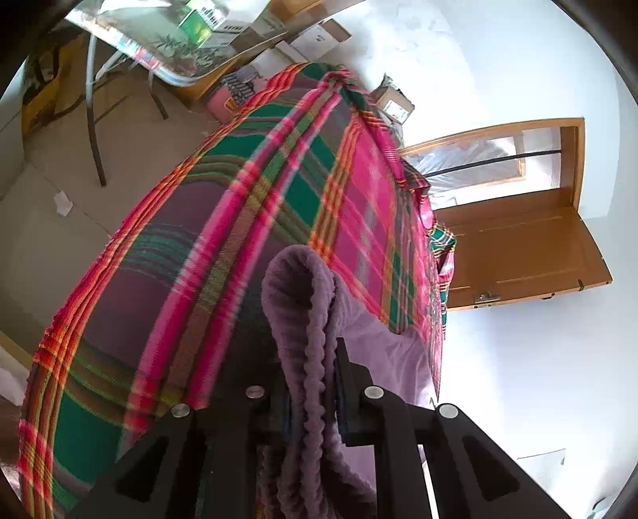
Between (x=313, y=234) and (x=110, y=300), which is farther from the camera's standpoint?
(x=313, y=234)

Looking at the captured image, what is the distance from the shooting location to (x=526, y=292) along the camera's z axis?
3.625 ft

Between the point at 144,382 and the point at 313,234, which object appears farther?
the point at 313,234

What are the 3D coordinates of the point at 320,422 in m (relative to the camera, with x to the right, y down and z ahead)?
(0.002, 0.053, 0.081)

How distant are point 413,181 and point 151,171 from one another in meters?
0.830

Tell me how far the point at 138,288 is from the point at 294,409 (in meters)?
0.083

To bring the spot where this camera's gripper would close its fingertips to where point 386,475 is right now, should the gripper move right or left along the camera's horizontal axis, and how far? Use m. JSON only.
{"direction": "right", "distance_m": 0.018}

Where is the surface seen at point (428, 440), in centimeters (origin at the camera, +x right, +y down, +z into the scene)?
(3.8, 5.5, 6.3)

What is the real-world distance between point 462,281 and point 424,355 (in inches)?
55.02

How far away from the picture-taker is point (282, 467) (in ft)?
0.249

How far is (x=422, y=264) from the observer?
534 mm

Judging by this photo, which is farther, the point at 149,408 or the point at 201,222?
the point at 201,222

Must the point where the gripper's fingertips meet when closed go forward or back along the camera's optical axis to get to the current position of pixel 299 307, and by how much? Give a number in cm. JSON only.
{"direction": "back", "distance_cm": 2.3}

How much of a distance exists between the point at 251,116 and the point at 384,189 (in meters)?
0.262

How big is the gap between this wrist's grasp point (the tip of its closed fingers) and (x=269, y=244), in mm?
69

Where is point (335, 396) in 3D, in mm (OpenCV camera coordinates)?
(7, 46, 88)

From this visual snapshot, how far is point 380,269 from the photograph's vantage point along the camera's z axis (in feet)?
0.996

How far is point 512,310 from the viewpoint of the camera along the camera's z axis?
4.349 feet

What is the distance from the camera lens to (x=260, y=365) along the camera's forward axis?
0.437 feet

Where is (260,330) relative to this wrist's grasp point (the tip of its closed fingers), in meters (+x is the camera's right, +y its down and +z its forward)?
(-0.032, -0.006, 0.007)

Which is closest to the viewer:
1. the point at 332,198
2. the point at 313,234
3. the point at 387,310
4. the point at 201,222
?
the point at 201,222

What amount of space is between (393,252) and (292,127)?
24.0cm

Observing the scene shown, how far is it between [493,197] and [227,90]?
7.223 feet

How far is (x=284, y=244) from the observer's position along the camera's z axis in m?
0.165

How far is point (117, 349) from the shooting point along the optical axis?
7.2cm

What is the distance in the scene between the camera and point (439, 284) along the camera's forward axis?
740mm

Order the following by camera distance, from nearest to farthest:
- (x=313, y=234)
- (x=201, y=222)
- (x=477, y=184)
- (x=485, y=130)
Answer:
(x=201, y=222) < (x=313, y=234) < (x=485, y=130) < (x=477, y=184)
